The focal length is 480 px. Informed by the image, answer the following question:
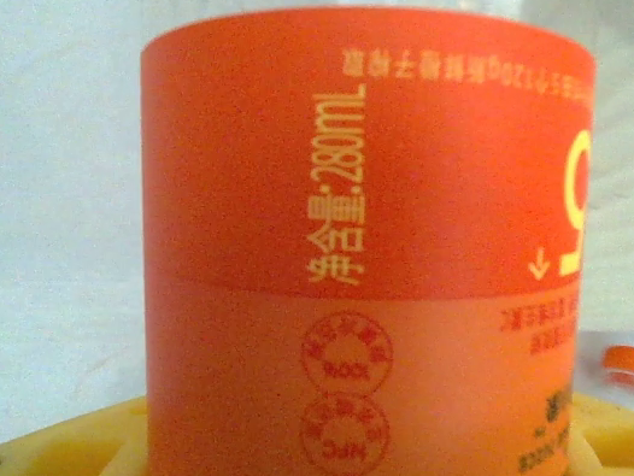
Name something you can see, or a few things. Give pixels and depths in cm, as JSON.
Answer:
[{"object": "orange-label bottle", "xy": [360, 266], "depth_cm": 4.3}]

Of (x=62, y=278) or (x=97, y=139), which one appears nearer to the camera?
(x=62, y=278)

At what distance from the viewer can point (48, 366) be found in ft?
0.715

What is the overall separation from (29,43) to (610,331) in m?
0.400

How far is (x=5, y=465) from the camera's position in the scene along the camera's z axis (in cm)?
6.5

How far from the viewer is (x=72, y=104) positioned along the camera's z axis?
9.94 inches

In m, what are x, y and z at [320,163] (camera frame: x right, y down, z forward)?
(0.000, -0.007, 0.043)

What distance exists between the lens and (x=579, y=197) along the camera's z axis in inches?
2.02

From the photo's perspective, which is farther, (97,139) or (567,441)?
(97,139)

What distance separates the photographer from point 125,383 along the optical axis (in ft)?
0.739

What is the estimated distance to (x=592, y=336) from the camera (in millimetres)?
314

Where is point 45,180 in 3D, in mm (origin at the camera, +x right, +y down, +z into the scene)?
(-133, -29, 239)

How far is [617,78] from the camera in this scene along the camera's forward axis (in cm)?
13.4

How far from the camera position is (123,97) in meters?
0.261

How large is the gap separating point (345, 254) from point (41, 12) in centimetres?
29.3

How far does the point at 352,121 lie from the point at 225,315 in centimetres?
2.2

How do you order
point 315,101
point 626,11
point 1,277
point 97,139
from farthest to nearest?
point 97,139 → point 1,277 → point 626,11 → point 315,101

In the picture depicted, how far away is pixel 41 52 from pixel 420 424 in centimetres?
28.7
